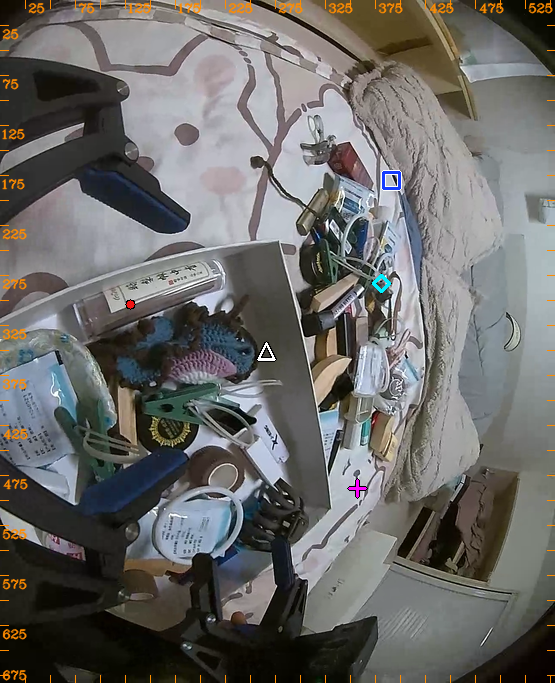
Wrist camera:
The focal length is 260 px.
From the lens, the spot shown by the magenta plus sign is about 42.5 centimetres away.
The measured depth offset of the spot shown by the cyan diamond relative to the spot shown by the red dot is 21.7 centimetres.
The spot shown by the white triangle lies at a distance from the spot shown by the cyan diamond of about 23.8 centimetres.
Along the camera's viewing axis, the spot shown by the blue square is 42.7 centimetres out.
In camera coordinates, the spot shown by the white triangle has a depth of 23.0 centimetres.
